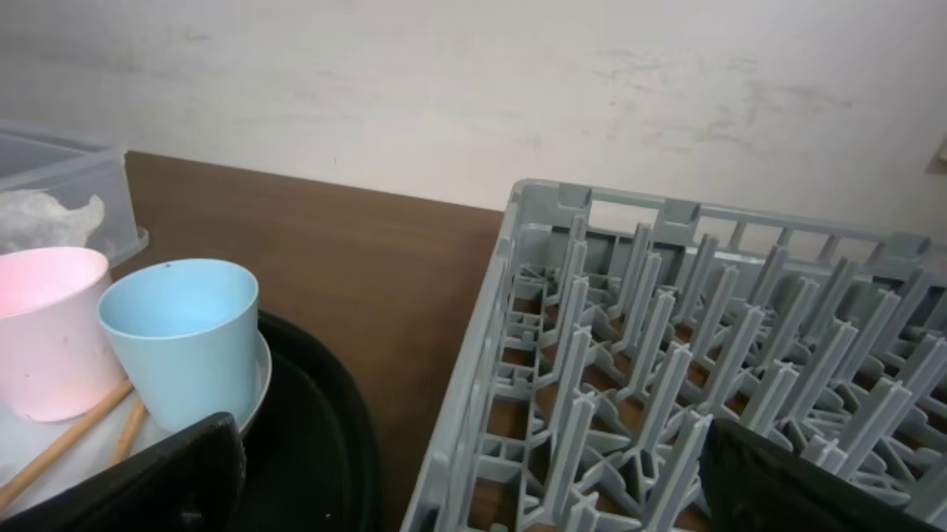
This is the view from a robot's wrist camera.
If the camera rolled a half turn around its lens axis, which side of the image would the blue cup be on, right or left?
(A) right (B) left
(A)

Suppose a robot must pull the blue cup, not push it, so it lines up with the image centre. Which side of the blue cup should the gripper hold, left or right?
(A) left (B) right
(B)

